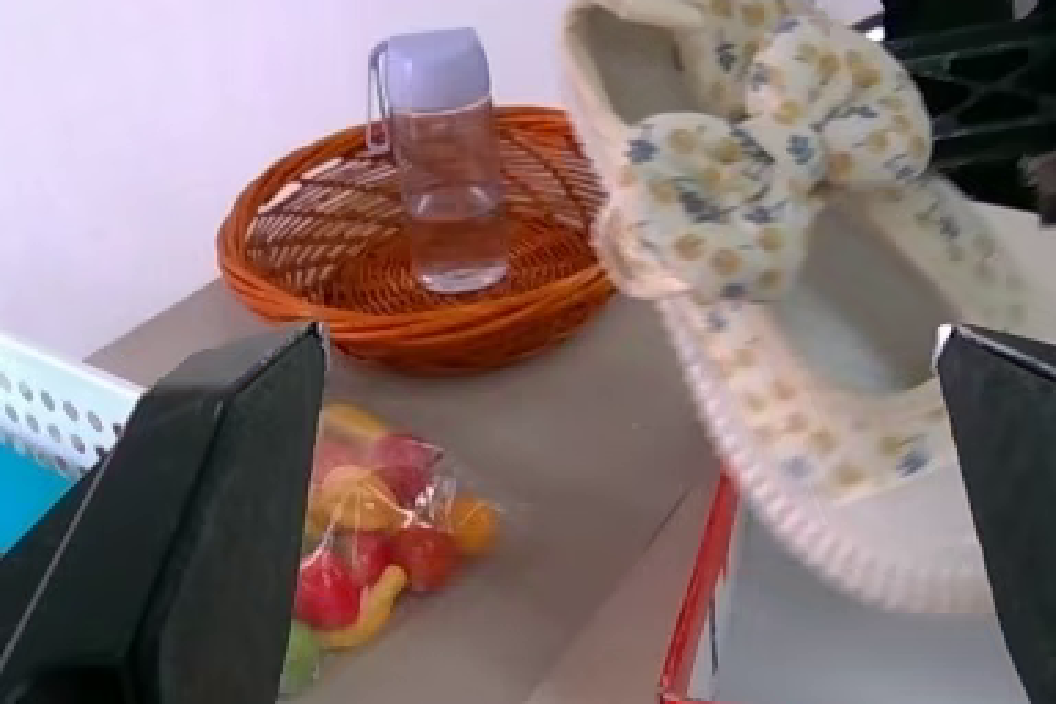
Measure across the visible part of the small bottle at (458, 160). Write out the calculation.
Physical size ≈ 5.3 cm
Edge pixels: (398, 170), (499, 154)
Apparent size = √((499 − 398)² + (170 − 154)²) = 102 px
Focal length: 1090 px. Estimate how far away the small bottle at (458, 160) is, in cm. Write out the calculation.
Distance from the camera = focal length × physical size / apparent size = 1090 × 5.3 / 102 = 56.6 cm
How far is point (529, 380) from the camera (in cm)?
54.8
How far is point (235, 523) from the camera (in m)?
0.074
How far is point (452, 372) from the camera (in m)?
0.551
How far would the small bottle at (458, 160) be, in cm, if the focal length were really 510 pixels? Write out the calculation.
Distance from the camera = focal length × physical size / apparent size = 510 × 5.3 / 102 = 26.5 cm
